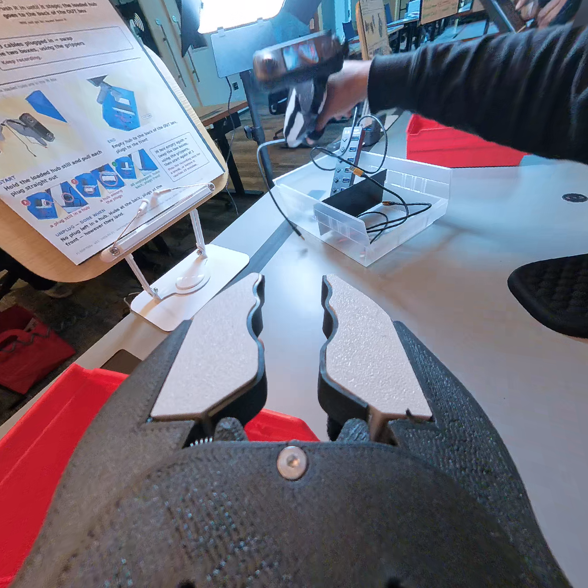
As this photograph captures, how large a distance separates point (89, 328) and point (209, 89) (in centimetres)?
522.9

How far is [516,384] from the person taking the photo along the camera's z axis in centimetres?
27.7

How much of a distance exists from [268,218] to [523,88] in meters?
0.493

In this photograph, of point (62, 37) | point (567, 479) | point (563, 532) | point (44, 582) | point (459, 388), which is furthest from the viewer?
point (62, 37)

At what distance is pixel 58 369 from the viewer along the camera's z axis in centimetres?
140.6

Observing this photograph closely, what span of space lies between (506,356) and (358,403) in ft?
1.112

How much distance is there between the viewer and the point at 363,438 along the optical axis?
0.057 m

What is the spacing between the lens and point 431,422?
61mm

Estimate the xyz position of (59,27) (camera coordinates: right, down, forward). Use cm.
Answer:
(-29.6, -33.6, 31.1)

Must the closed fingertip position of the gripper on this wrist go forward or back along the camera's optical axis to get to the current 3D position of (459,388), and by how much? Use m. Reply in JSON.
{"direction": "back", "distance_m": 0.075}

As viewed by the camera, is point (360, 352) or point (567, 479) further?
point (567, 479)

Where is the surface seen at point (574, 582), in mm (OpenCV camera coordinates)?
(207, 212, 182)

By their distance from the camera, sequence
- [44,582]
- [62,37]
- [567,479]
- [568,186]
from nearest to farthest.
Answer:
[44,582] < [567,479] < [62,37] < [568,186]

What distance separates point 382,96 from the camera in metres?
0.368

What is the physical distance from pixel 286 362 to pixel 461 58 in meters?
0.451

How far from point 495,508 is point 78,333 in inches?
81.76

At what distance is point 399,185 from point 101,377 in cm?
60.4

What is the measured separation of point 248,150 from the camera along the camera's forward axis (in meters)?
3.590

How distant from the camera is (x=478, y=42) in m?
0.300

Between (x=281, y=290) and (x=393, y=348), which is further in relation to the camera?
(x=281, y=290)

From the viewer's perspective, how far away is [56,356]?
1.364 metres

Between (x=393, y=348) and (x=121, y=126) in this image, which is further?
(x=121, y=126)

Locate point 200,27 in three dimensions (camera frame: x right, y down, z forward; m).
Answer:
(-0.194, -0.551, 0.510)

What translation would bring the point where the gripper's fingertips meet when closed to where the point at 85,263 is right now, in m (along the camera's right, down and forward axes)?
(-0.274, -0.031, 0.181)

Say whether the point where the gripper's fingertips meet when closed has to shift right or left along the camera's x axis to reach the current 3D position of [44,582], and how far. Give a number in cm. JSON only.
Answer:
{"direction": "left", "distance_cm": 3.8}

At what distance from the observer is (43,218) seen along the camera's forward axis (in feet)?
0.970

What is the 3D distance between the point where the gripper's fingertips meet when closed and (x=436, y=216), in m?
0.445
